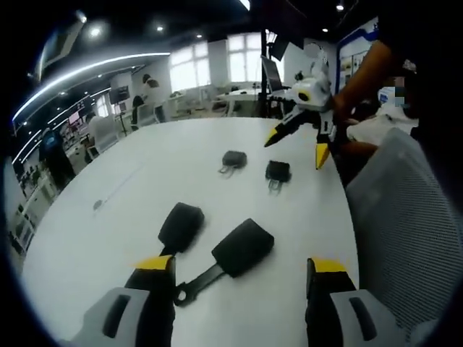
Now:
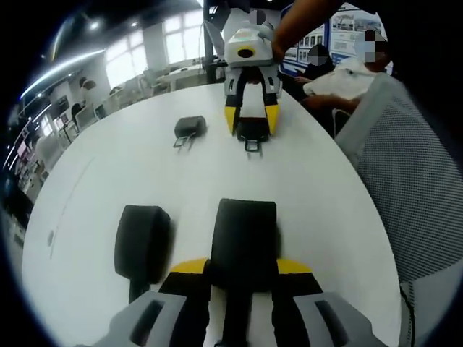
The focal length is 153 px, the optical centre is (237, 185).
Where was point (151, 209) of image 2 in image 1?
[194, 209]
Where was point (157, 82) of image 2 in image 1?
[217, 99]
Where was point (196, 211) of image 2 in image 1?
[222, 220]
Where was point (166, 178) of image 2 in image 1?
[208, 193]
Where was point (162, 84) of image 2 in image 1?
[221, 101]
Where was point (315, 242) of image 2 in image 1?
[292, 262]
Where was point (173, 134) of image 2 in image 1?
[220, 161]
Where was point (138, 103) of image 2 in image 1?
[196, 120]
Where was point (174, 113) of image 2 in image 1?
[226, 141]
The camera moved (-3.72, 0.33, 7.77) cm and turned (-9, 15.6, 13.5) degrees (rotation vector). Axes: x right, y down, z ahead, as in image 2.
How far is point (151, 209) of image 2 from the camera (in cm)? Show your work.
Same point in image 1: (194, 209)
Lens distortion: too large to triangulate
Estimated depth ≈ 12.9 cm
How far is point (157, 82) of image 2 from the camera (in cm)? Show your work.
Same point in image 1: (217, 99)
Lens distortion: too large to triangulate
Estimated depth ≈ 181.3 cm
